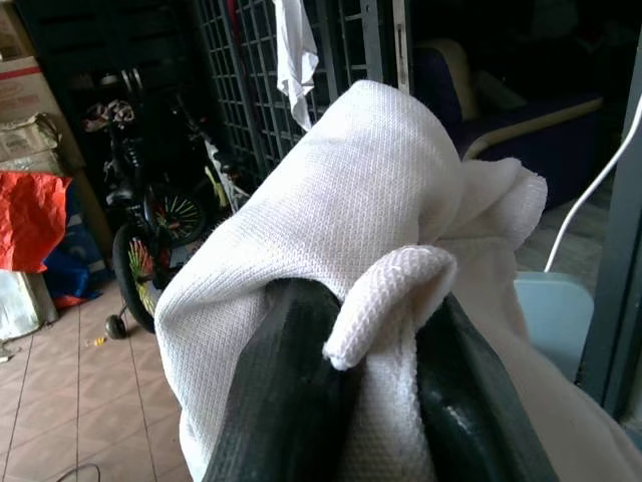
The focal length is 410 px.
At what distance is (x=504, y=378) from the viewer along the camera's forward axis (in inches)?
2.39

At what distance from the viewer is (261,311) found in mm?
83

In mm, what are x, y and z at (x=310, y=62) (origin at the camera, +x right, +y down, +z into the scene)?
(-27, -466, 1087)

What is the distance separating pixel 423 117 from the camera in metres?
0.105

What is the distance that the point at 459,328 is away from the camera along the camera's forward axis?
0.212ft

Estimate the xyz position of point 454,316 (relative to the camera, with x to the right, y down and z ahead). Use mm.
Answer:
(22, 13, 67)

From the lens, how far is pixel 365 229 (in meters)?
0.077

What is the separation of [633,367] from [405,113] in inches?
38.39

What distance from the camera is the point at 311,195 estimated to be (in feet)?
0.277

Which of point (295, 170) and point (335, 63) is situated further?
point (335, 63)

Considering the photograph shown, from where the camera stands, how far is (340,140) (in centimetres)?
10.0

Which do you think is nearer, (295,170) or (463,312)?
(463,312)

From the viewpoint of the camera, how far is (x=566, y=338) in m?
0.492

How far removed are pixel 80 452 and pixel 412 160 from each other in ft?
4.685

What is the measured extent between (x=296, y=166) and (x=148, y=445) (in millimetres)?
1287

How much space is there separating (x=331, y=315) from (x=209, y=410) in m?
0.042

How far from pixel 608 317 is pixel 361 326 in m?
0.923

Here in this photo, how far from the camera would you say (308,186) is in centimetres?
8.7

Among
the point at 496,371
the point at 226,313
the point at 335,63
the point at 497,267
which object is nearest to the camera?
the point at 496,371

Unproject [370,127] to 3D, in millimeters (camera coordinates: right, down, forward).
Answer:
(12, -27, 101)

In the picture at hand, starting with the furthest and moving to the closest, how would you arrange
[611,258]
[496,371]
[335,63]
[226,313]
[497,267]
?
[335,63] → [611,258] → [497,267] → [226,313] → [496,371]

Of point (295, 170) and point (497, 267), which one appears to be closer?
point (295, 170)
